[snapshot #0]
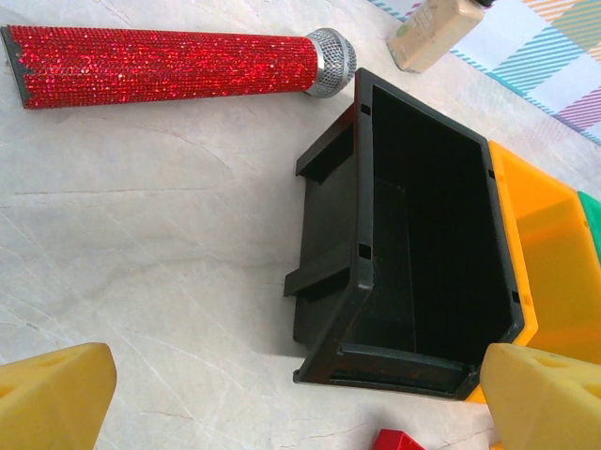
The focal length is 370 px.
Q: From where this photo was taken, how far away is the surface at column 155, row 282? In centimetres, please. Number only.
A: 19.7
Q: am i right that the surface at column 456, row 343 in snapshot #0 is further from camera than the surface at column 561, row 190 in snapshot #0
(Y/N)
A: N
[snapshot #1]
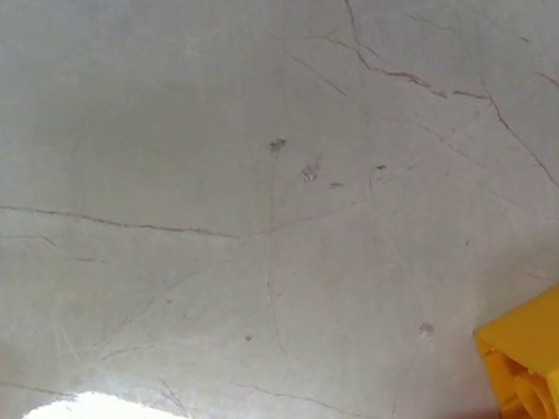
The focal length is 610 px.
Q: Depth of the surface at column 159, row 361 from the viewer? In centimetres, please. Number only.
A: 13.7
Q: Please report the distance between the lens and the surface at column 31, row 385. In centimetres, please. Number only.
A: 13.2
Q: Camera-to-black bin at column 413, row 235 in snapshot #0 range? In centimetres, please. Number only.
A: 30.0
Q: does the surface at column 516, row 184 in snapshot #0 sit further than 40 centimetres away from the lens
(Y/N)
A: N
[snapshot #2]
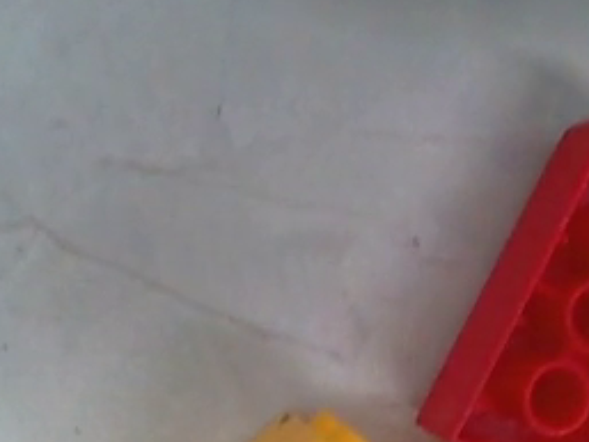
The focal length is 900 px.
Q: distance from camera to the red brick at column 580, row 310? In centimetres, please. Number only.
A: 15.6
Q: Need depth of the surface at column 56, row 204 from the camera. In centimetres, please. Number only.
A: 16.0
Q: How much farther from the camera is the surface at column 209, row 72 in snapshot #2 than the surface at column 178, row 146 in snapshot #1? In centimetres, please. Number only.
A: 3.3
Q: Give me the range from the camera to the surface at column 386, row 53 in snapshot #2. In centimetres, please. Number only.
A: 17.2
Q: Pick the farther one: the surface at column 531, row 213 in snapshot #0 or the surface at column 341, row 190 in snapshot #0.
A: surface at column 531, row 213 in snapshot #0
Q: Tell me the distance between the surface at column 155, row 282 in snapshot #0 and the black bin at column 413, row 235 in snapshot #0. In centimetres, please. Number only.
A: 20.1
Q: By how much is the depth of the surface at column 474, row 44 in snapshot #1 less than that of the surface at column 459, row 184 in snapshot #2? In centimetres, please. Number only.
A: 2.7
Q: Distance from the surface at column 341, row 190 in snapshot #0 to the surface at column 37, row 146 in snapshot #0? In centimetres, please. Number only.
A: 16.6
